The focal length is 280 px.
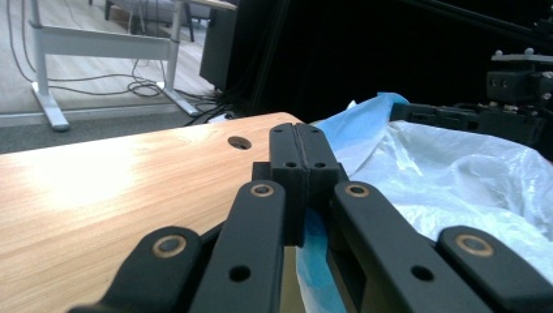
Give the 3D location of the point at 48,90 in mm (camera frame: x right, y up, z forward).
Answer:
(-1234, 357, 1522)

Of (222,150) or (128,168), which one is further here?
(222,150)

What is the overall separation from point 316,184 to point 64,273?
296mm

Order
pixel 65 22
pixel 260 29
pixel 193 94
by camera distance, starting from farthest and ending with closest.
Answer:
1. pixel 65 22
2. pixel 193 94
3. pixel 260 29

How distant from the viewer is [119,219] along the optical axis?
0.333m

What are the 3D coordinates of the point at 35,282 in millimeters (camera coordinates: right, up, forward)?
(-216, -113, 253)

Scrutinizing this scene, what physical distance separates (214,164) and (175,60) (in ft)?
5.666

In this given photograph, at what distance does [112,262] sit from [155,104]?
1.774m

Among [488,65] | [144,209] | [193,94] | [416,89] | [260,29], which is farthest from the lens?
[193,94]

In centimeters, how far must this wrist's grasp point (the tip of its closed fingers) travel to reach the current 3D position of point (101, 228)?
30.2

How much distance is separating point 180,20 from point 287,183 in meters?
2.034

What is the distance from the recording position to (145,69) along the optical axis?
229.6cm

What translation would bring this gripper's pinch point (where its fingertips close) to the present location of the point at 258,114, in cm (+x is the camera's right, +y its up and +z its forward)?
(-11.5, 26.4, 169.2)

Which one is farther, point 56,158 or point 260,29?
point 260,29

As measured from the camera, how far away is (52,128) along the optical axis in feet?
4.438

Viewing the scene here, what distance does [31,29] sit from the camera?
1339mm

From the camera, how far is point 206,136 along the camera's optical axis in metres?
0.552

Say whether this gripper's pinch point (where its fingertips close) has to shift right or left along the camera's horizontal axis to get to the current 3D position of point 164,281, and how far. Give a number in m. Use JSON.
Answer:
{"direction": "left", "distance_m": 0.026}

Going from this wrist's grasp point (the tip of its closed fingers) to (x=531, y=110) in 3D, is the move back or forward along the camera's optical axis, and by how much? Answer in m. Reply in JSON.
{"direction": "forward", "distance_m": 0.162}

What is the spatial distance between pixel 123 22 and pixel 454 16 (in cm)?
337.2

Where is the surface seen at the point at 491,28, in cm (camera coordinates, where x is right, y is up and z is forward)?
(73.9, 44.2, 96.6)

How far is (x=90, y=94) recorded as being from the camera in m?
1.741

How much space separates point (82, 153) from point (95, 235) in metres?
0.160

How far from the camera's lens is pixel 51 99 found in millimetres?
1500

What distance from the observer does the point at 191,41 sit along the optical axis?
11.217ft

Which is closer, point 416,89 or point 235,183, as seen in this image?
point 235,183

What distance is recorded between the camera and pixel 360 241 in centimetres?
6.2
